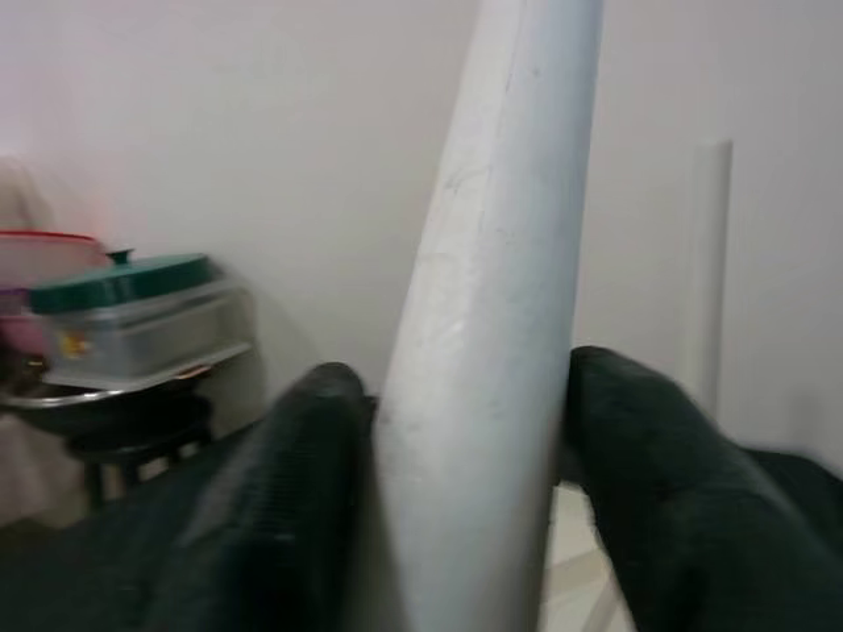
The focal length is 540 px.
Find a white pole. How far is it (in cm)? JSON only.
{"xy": [466, 428], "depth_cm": 7.9}
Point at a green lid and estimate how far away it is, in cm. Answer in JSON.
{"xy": [127, 282], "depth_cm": 85.6}
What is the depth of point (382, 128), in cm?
81.1
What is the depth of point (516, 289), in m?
0.086
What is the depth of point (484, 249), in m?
0.089
